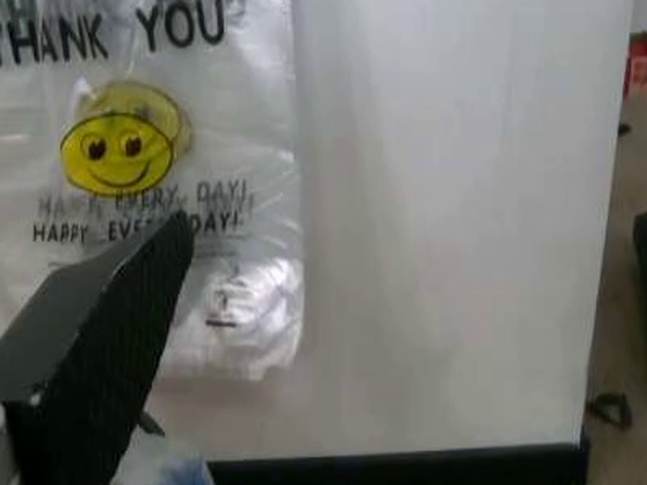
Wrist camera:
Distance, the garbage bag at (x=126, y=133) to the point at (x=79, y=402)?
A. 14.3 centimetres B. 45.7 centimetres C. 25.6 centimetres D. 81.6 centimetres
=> B. 45.7 centimetres
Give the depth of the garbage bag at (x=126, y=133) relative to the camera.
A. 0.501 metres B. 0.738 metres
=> A. 0.501 metres
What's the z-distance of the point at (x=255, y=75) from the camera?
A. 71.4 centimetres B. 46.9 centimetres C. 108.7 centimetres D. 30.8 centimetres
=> B. 46.9 centimetres
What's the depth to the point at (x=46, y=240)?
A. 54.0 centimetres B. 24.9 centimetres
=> A. 54.0 centimetres
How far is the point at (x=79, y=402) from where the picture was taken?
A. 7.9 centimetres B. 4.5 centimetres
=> A. 7.9 centimetres
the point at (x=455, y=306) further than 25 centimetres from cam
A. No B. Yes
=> B. Yes
